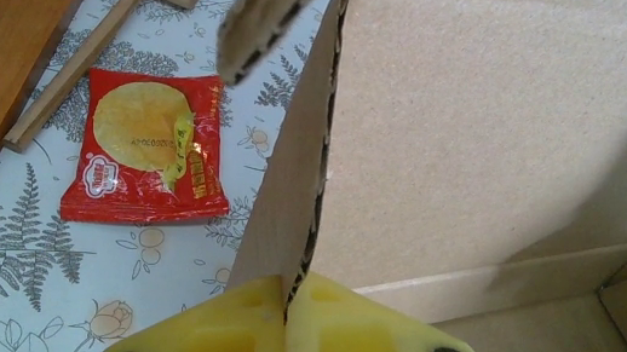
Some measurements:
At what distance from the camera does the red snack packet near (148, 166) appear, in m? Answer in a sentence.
Measured from the camera, the red snack packet near (148, 166) is 0.255 m away.
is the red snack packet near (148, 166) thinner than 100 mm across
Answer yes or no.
yes
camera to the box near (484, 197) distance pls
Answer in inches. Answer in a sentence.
In this image, the depth of the box near (484, 197) is roughly 6.8 in.
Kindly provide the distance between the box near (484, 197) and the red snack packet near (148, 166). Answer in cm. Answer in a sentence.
The vector from the box near (484, 197) to the red snack packet near (148, 166) has a length of 16.8 cm.
